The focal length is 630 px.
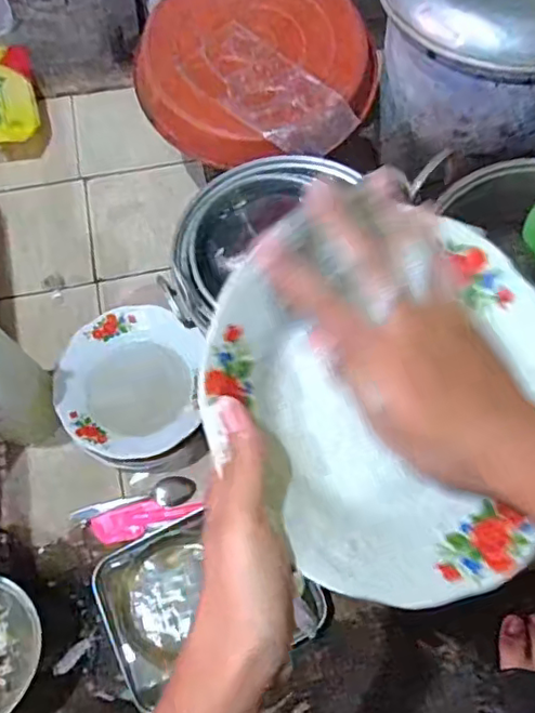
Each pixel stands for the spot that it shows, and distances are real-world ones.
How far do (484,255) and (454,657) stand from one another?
1.735ft

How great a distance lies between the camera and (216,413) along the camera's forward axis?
301 mm

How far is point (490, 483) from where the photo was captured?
314 mm

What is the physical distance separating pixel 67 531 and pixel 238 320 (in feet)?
2.064

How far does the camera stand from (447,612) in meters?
0.729

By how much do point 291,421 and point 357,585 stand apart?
3.50 inches

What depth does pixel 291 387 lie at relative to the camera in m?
0.346

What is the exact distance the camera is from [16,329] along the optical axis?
3.095ft

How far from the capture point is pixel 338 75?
837 mm

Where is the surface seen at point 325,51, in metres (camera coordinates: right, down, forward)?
(0.079, -0.416, 0.851)

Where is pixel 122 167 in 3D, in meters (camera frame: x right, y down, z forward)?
(-0.243, -0.320, 1.063)

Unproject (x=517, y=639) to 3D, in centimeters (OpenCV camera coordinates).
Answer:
(26.6, 30.2, 67.2)

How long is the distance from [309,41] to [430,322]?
0.675 m

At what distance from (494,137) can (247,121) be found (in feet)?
1.073

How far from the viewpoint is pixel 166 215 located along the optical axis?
100.8 centimetres

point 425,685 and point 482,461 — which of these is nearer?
point 482,461

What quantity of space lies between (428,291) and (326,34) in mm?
664

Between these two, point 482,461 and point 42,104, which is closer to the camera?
point 482,461

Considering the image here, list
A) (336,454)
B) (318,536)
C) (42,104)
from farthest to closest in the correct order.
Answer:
1. (42,104)
2. (336,454)
3. (318,536)

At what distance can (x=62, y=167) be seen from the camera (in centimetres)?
105.4

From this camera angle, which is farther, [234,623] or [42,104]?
[42,104]

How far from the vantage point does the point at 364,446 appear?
0.353 meters

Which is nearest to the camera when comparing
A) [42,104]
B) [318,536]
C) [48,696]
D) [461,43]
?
[318,536]
